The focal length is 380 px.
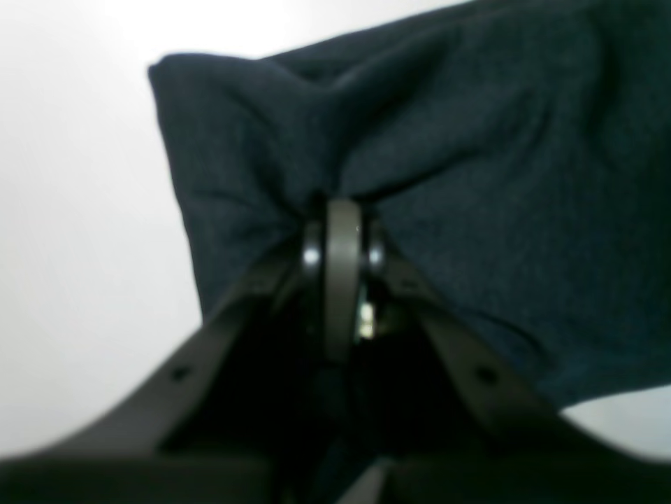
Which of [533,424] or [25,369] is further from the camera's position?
[25,369]

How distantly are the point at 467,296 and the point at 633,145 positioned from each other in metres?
0.082

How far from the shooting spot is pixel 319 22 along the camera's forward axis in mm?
121

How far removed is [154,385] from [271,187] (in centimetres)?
7.5

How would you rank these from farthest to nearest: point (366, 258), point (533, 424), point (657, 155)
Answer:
point (657, 155)
point (366, 258)
point (533, 424)

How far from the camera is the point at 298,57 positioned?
0.389ft

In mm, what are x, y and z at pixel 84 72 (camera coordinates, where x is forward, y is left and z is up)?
(116, 77, 55)

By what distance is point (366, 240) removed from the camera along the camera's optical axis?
103mm

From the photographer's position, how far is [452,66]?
0.123 meters

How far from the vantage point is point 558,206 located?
0.138 m

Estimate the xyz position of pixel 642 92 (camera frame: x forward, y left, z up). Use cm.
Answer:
(13.6, -11.1, 5.8)

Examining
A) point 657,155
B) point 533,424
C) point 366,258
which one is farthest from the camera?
point 657,155

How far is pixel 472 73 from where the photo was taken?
0.124 meters

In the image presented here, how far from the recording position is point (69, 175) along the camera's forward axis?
12.2 centimetres

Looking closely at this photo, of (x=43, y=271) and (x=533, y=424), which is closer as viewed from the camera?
(x=533, y=424)

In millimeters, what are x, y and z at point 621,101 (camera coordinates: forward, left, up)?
(136, -103, 54)

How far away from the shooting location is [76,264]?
0.423 ft

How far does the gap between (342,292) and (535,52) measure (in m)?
0.103

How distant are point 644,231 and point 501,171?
0.067 metres

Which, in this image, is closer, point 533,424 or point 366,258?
point 533,424

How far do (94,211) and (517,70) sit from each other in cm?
14.8

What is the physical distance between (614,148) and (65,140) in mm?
189

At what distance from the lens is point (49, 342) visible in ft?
0.438
